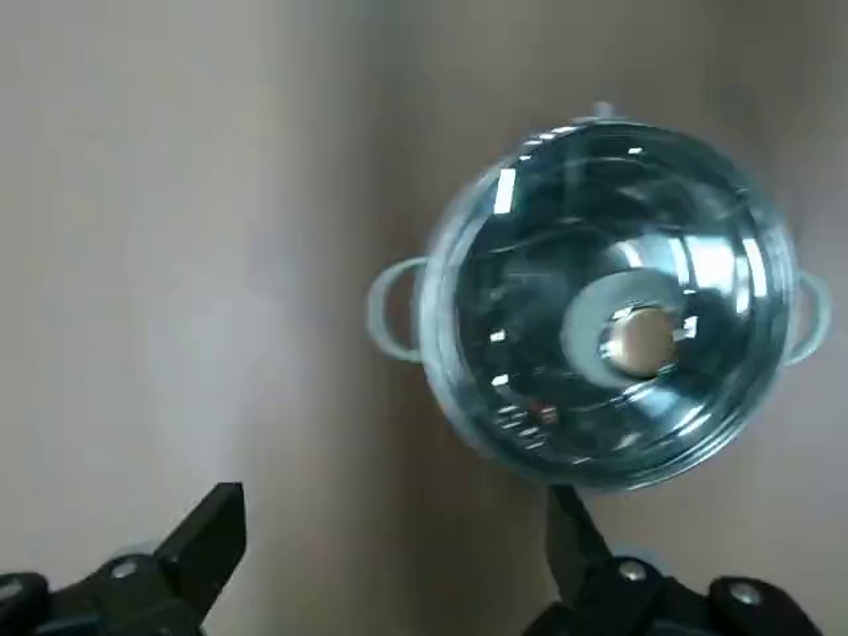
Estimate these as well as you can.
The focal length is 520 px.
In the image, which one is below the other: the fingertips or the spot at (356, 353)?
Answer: the fingertips
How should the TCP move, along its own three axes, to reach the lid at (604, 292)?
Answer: right 101 millimetres, then up 53 millimetres, then forward 126 millimetres
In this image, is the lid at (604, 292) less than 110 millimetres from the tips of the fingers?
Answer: no
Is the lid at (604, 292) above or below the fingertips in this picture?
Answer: above
